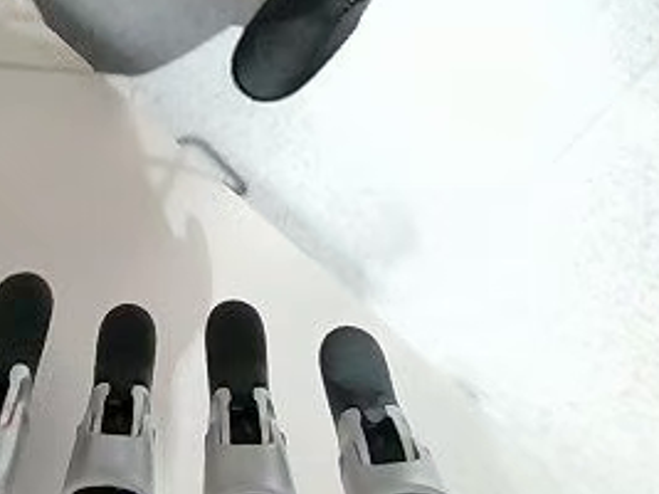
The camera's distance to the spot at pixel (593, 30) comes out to 60.1 centimetres.
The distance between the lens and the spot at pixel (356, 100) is 59.8 centimetres.
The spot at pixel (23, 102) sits 30.9 centimetres from the camera.
